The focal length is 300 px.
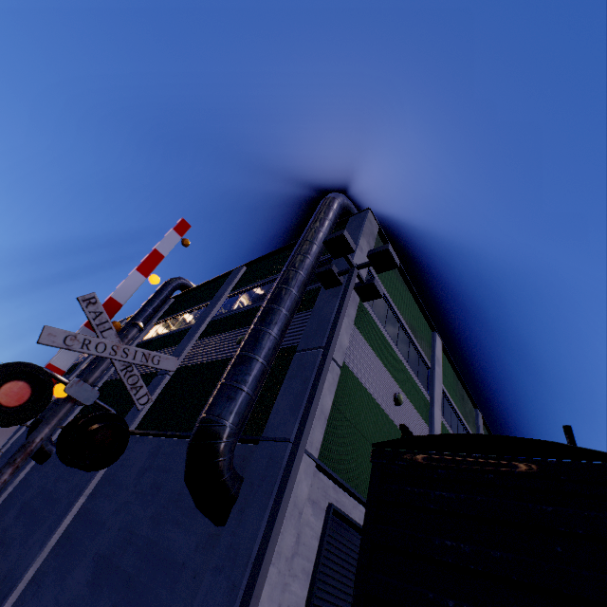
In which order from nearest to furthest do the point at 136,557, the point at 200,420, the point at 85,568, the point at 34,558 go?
the point at 200,420 < the point at 136,557 < the point at 85,568 < the point at 34,558

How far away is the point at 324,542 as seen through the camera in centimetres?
653

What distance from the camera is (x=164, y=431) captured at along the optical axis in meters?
9.93

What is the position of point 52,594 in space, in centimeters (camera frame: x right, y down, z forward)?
(-617, 715, 747)

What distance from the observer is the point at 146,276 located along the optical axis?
5.51m

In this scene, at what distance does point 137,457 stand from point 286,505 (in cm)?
722

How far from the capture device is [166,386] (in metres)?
12.3

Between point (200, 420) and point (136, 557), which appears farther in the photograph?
point (136, 557)

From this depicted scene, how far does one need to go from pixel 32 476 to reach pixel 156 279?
14903 mm

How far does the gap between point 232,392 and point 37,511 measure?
10.7 meters

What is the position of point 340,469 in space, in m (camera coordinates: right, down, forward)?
(0.92, 4.21, 7.67)

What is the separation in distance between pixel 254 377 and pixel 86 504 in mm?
7617

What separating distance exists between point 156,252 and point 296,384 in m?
4.32

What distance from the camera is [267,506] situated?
18.2 ft

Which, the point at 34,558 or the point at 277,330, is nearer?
the point at 277,330

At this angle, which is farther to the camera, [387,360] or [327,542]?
[387,360]

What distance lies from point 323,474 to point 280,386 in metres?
2.34

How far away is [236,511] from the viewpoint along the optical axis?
5848mm

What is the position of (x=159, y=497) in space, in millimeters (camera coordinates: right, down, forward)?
(-3665, 4948, 7742)

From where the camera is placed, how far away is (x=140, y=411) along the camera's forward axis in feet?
38.0

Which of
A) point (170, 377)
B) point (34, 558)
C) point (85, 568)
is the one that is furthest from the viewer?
point (170, 377)

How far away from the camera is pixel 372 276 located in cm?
1215

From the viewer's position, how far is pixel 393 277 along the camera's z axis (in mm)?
13844
